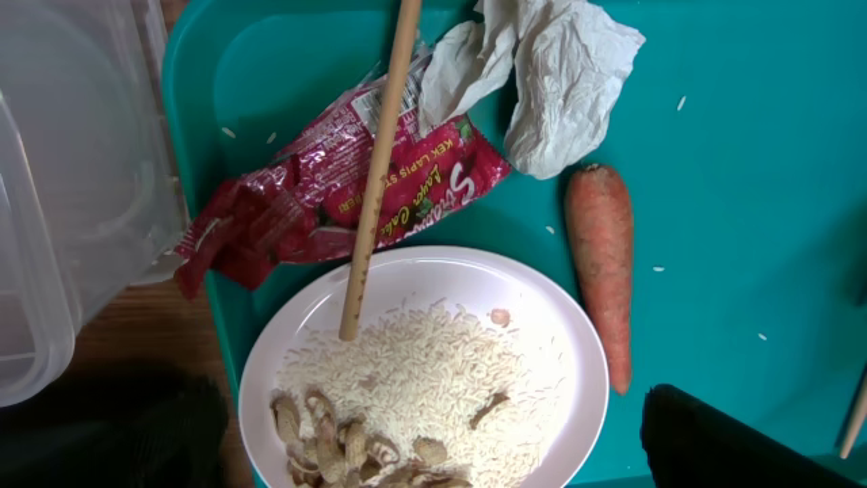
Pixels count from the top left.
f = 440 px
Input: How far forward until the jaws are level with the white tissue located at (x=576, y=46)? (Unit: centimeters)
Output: 8.0 centimeters
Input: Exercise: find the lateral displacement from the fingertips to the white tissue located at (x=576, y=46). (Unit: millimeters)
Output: 45 millimeters right
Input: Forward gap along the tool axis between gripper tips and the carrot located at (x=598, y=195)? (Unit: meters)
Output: 0.109 meters
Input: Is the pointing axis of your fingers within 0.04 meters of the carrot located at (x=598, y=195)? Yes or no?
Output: no
